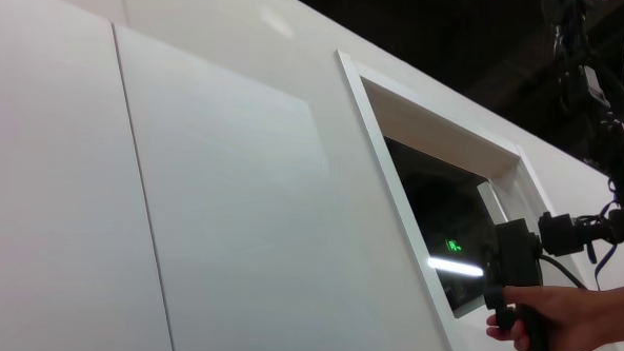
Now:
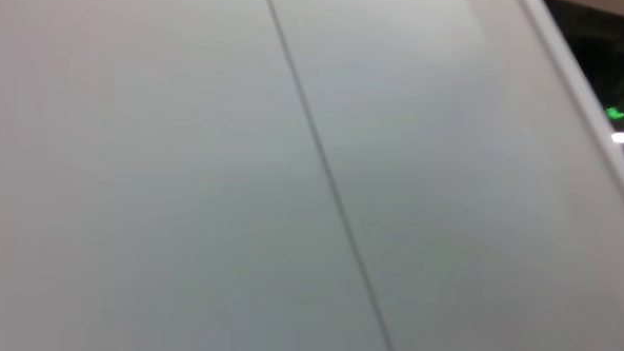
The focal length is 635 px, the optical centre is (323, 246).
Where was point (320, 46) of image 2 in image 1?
[174, 158]
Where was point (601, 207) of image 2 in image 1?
[419, 339]
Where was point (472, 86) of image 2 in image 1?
[316, 215]
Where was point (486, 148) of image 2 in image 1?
[322, 273]
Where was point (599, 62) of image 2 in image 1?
[444, 199]
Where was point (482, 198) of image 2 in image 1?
[312, 320]
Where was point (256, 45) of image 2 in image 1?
[108, 148]
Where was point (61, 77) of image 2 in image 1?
out of view
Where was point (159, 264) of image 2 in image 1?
out of view
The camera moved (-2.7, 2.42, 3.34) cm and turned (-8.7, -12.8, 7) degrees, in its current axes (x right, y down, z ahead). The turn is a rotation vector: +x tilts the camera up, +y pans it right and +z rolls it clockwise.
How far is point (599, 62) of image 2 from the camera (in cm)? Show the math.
Same point in image 1: (444, 199)
Lens distortion: small
Corrected for the turn = (444, 199) rotated by (8.7, 12.8, -7) degrees = (592, 68)
Parallax in x = 592 − 599 = -7 px, too small to triangulate
Estimated depth ≈ 601.0 cm
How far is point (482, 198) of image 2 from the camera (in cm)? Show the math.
Same point in image 1: (312, 320)
Lens distortion: small
Corrected for the turn = (312, 320) rotated by (8.7, 12.8, -7) degrees = (459, 216)
Parallax in x = 459 − 482 = -23 px
Pixels from centre = 459 − 323 = 136 px
Depth = (focal length × move right − pixels from centre × move ahead) / parallax = (635 × (-2.7) − 136 × 3.34) / (-23) = (-1714.5 − 454.24) / (-23) = -2168.74 / (-23) = 94.3 cm
